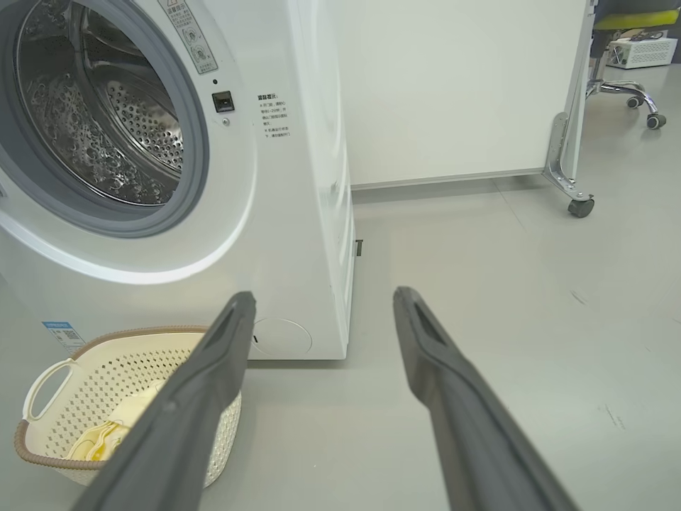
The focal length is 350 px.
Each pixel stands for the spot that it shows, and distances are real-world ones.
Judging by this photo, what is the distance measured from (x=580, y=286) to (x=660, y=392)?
9.61 inches

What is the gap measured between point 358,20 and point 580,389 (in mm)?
881

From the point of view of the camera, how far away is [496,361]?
605 millimetres

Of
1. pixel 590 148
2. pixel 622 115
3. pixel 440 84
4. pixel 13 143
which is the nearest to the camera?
pixel 13 143

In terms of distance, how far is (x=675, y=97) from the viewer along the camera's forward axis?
5.325ft

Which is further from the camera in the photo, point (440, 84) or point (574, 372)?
point (440, 84)

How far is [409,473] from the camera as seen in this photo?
0.47m

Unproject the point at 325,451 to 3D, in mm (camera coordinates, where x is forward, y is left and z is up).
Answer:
(512, 22, -282)

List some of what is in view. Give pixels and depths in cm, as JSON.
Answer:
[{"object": "wheeled metal leg", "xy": [572, 171], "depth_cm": 105.4}, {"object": "white panel", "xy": [454, 85], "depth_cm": 91.9}, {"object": "cream basket", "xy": [84, 411], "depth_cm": 53.9}, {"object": "white washing machine", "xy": [298, 212], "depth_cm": 44.4}, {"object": "rolling chair", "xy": [638, 20], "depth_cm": 117.6}]

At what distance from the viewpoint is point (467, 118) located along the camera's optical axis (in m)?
0.96

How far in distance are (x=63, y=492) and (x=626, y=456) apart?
31.14 inches

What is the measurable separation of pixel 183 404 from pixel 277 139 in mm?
361

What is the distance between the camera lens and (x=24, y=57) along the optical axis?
1.507 feet

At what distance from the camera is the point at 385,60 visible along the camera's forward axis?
2.918ft

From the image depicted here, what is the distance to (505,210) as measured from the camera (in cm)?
99.8

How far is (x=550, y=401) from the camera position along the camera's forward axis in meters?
0.54

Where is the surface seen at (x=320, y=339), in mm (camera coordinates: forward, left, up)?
(582, 33, -138)

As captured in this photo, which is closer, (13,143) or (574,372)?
(13,143)
